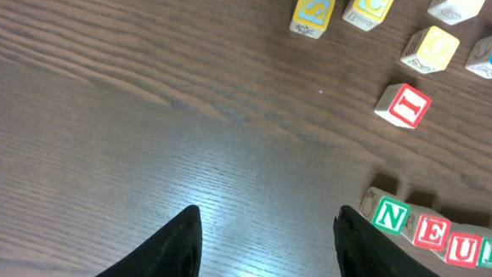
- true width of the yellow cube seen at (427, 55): 3.9 centimeters
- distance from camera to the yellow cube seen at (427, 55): 24.0 centimeters
